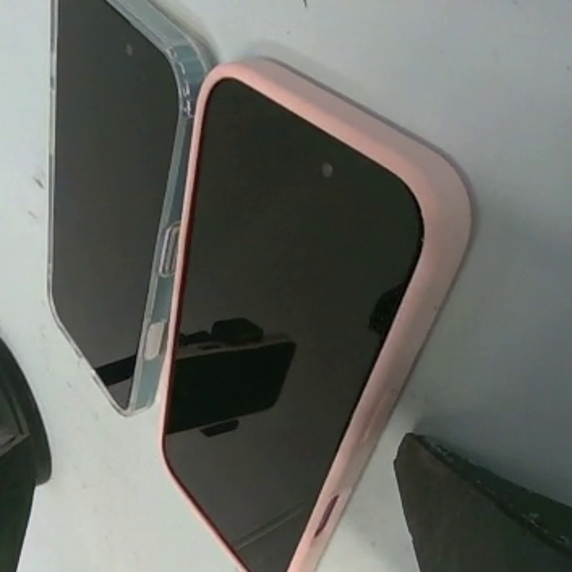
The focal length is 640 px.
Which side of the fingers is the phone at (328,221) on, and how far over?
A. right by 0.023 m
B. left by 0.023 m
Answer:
A. right by 0.023 m
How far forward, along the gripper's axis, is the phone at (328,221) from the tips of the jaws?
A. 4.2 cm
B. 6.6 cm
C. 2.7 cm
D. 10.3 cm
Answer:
C. 2.7 cm
